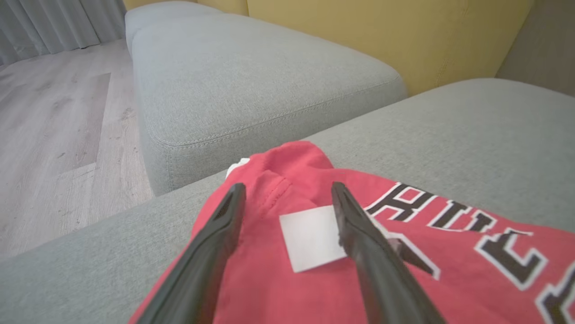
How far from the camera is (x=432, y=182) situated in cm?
17.3

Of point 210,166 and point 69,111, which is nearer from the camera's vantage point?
point 210,166

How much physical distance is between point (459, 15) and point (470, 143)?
380 millimetres

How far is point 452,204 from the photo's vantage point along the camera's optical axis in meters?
0.139

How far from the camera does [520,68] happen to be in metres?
0.547

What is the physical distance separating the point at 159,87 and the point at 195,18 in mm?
776

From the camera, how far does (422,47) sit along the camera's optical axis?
47.8 cm

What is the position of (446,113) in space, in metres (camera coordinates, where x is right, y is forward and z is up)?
(0.201, 0.271, 0.074)

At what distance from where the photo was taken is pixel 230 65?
452 mm

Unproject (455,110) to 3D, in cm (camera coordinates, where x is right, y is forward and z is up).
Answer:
(21.7, 27.6, 8.0)

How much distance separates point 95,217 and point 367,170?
802 mm

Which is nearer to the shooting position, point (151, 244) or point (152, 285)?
point (152, 285)

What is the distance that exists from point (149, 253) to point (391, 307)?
15.0 cm

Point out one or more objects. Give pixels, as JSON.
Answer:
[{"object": "white label", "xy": [312, 236]}, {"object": "red cloth", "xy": [265, 288]}]

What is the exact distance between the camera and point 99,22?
7.667 feet

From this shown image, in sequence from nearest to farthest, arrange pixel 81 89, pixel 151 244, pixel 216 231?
pixel 216 231 < pixel 151 244 < pixel 81 89

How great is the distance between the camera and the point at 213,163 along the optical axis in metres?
0.325

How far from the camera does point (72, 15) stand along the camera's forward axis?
217.0cm
